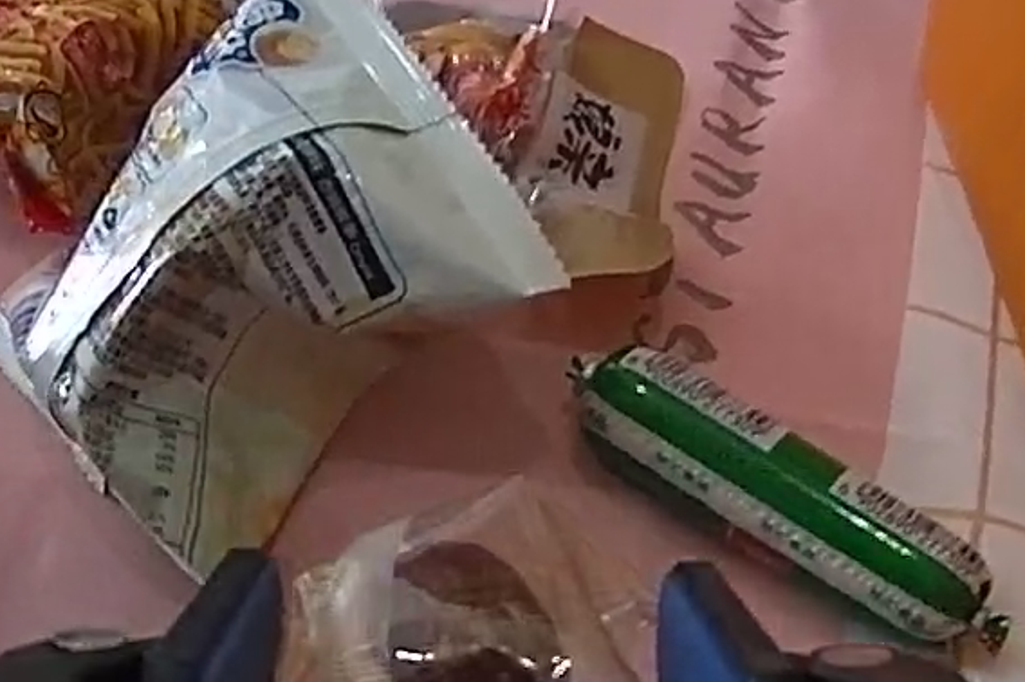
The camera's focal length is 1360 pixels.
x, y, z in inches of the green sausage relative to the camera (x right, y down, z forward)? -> (2.1, 1.4, 9.1)
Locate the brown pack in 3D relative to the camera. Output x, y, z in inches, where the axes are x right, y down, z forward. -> (1.1, -1.2, 12.1)
